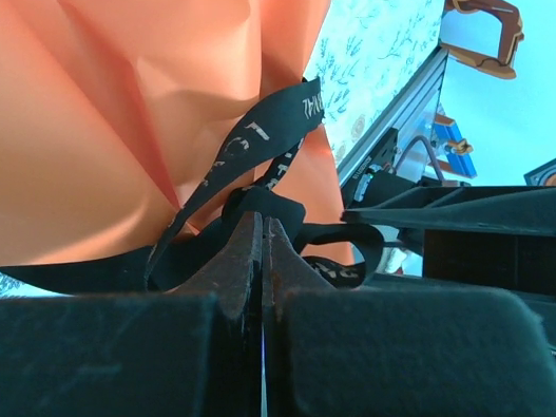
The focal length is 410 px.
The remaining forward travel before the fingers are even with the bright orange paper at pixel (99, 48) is 41 mm.
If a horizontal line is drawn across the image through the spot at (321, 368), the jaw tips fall above it.
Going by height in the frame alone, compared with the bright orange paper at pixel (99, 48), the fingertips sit lower.
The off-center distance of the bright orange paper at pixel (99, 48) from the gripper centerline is 56 mm to the left.
